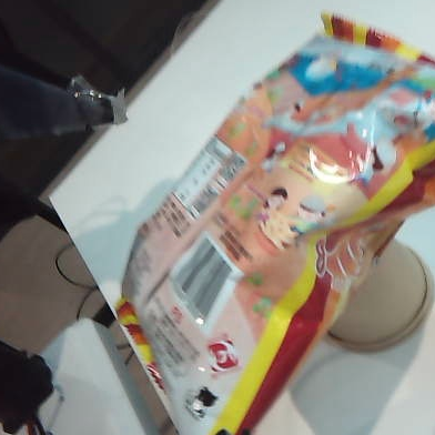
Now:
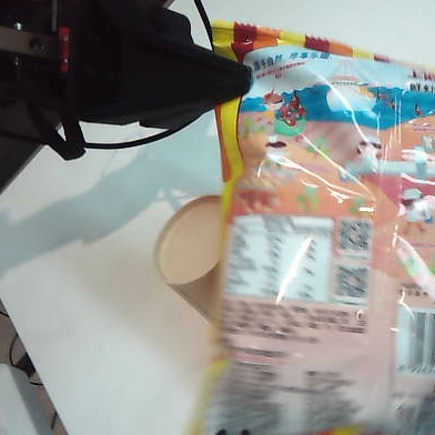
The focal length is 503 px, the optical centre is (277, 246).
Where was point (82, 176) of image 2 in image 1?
[153, 144]
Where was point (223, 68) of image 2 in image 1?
moved
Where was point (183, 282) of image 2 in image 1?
hidden
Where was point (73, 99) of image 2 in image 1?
moved
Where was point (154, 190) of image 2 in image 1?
hidden
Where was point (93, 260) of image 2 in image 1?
hidden
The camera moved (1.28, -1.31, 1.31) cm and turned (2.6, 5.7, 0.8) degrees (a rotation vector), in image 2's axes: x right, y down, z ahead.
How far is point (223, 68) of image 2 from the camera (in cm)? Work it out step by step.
In image 1: it moved, so can't triangulate
Depth by eye ≈ 22.3 cm
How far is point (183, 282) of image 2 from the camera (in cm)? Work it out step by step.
In image 1: hidden, so can't triangulate
Depth by eye ≈ 24.8 cm
